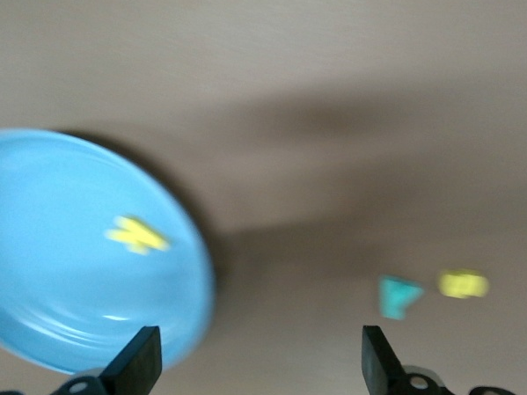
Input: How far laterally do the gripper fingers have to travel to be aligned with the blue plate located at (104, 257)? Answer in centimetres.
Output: Left: 12.3 centimetres.
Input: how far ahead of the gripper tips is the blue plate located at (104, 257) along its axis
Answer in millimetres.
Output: 87 millimetres.
